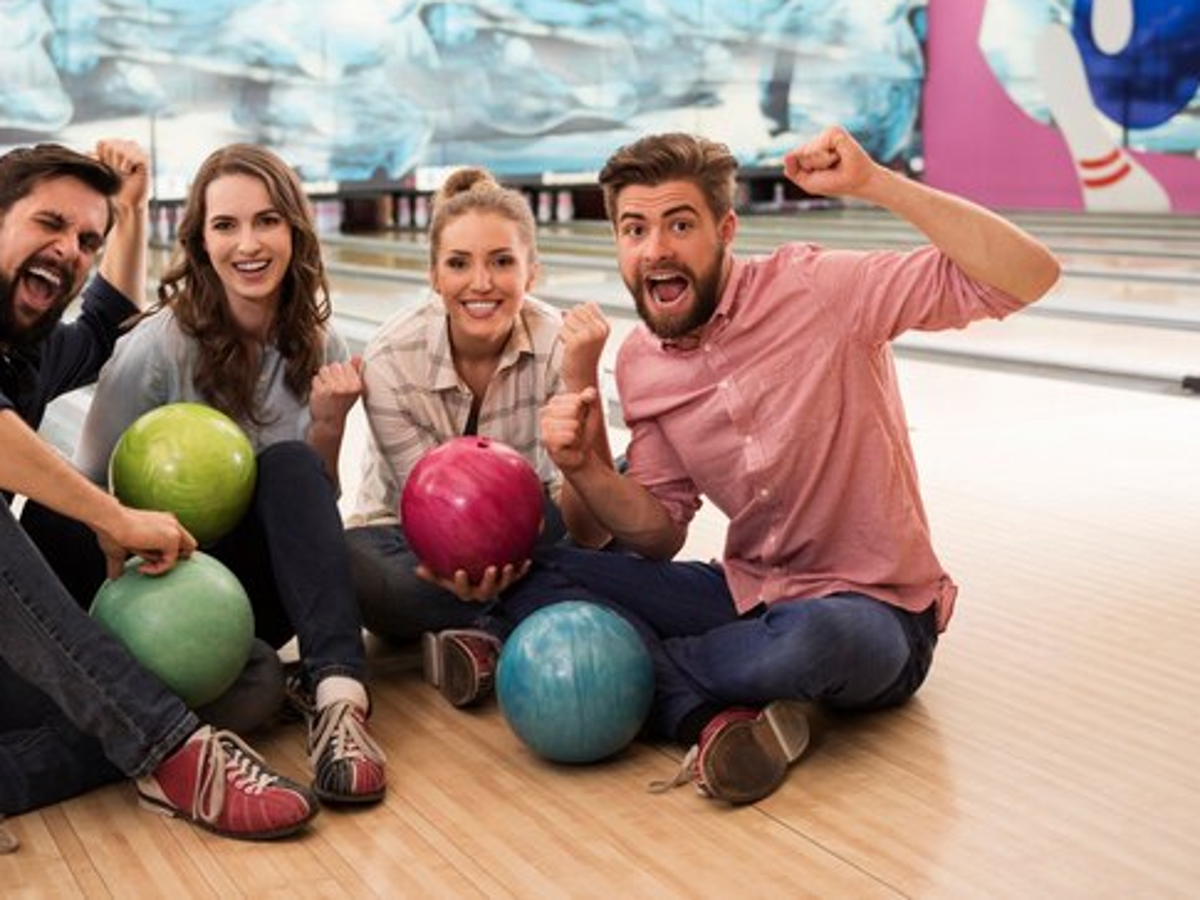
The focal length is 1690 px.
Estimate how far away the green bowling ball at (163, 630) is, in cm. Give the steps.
Opposite edges: (126, 562), (242, 673)
Actual size ≈ 17.7 cm
Apparent size = sqrt((242 - 126)^2 + (673 - 562)^2) = 161 px
Distance from the camera = focal length * actual size / apparent size = 1690 * 17.7 / 161 = 185.8 cm
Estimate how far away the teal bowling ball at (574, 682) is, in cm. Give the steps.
Opposite edges: (574, 600), (574, 765)
Actual size ≈ 18.4 cm
Apparent size = 765 - 600 = 165 px
Distance from the camera = focal length * actual size / apparent size = 1690 * 18.4 / 165 = 188.5 cm
